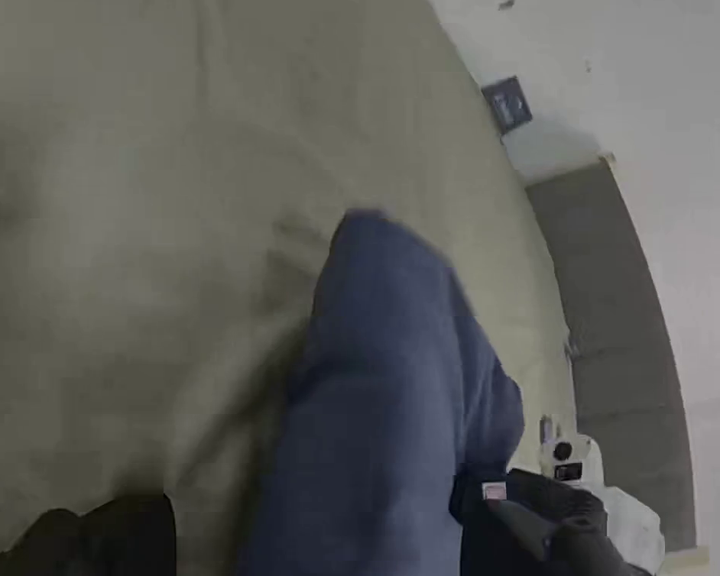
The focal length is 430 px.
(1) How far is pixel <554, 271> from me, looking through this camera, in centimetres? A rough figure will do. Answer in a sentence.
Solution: Relative to the camera, pixel <554, 271> sits at a depth of 111 centimetres.
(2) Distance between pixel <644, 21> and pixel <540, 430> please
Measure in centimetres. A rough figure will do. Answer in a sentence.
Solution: The distance of pixel <644, 21> from pixel <540, 430> is about 110 centimetres.
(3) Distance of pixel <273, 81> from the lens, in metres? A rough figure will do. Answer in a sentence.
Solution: The depth of pixel <273, 81> is 0.18 metres.
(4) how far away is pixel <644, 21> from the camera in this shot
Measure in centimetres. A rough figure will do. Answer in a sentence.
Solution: The camera is separated from pixel <644, 21> by 88 centimetres.
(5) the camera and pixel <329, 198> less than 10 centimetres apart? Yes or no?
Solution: No.
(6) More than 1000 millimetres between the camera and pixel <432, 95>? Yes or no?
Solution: No.
